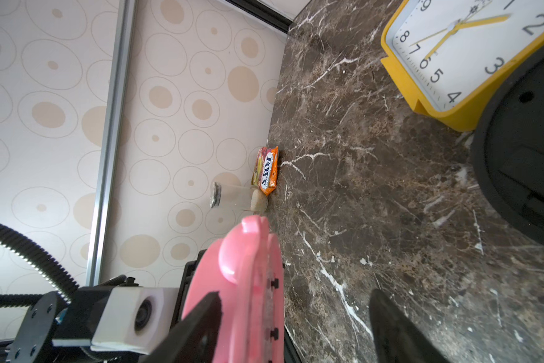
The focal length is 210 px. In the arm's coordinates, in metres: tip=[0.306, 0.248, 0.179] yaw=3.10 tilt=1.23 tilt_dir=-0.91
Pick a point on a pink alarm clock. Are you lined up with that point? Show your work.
Pink alarm clock: pixel (247, 289)
Spot straight below the gripper: (295, 301)
Error right in the picture ≈ -0.002 m
Error up in the picture ≈ 0.006 m
Picture right, in the arm's axes = (cos(yaw), sin(yaw)) = (cos(3.10), sin(3.10)) = (-0.999, 0.042)
Picture up, in the arm's axes = (-sin(yaw), cos(yaw)) = (-0.042, -0.999)
Move = error right × picture right + error up × picture up = -0.002 × (-0.999, 0.042) + 0.006 × (-0.042, -0.999) = (0.002, -0.006) m
Goal = tip + move = (0.306, 0.248) + (0.002, -0.006) = (0.308, 0.242) m
Length of the move = √(0.002² + (-0.006)²) = 0.006 m
Lined up (within 0.02 m)? 0.006 < 0.02, so yes
